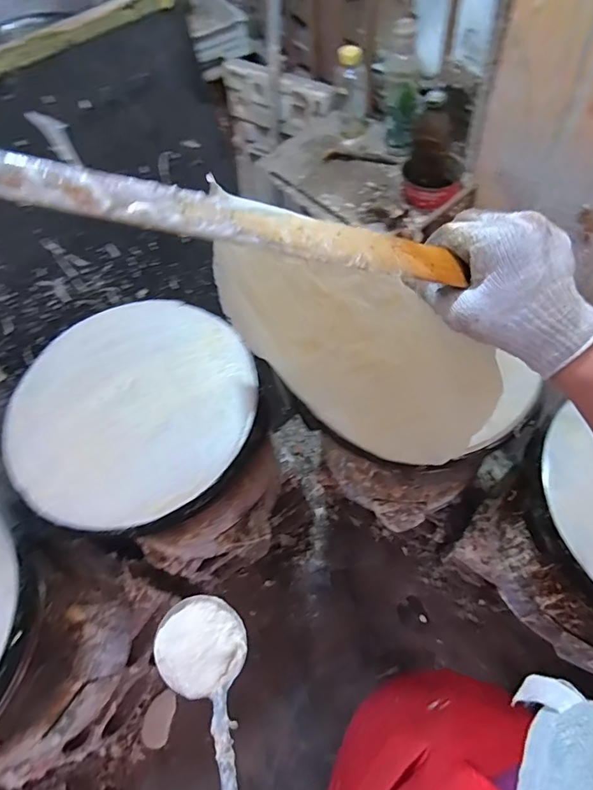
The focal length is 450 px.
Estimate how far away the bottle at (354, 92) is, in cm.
100.9
